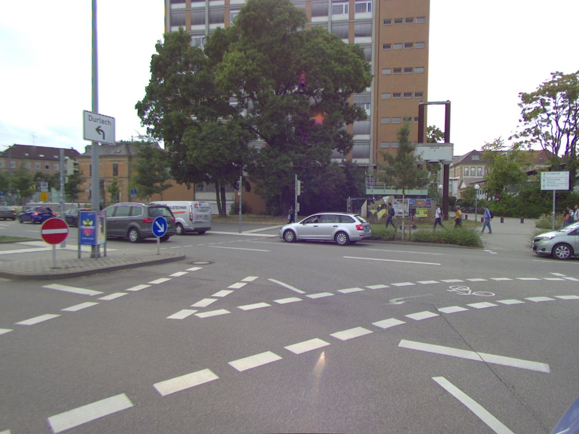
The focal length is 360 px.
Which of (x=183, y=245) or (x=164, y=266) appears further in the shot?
(x=183, y=245)

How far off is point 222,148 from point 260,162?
120 inches

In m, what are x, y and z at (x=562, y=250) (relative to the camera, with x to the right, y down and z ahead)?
(9.80, 1.15, 12.48)

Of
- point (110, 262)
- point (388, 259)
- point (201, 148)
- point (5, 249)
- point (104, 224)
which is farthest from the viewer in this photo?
point (201, 148)

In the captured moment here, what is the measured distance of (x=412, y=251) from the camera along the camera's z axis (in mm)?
13774

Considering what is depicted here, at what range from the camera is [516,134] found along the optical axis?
140 ft

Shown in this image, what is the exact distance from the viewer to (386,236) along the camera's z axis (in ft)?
58.4

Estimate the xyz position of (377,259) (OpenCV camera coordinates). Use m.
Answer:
(2.75, 1.28, 11.11)

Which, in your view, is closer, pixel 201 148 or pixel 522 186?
pixel 201 148

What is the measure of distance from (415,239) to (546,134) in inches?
1513

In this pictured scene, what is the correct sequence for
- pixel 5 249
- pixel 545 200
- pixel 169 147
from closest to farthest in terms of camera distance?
1. pixel 5 249
2. pixel 169 147
3. pixel 545 200

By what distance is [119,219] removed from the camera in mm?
16346

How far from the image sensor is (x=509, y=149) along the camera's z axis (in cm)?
4867

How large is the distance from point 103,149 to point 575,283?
286ft

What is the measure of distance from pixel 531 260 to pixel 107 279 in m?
12.2

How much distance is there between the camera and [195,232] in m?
22.7

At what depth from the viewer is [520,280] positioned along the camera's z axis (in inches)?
309

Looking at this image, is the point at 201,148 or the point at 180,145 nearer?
the point at 201,148

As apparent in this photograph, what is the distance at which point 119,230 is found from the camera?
16.3m

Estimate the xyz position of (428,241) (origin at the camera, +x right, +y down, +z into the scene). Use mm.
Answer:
(6550, 1131, 16688)

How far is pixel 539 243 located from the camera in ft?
43.6

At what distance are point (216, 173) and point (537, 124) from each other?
1500 inches

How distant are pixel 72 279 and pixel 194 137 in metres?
21.5
